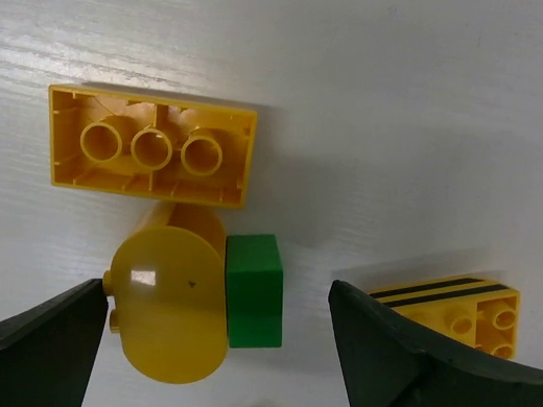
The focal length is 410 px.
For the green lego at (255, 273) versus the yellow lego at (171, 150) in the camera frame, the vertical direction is down.
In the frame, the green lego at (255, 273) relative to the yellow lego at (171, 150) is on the right.
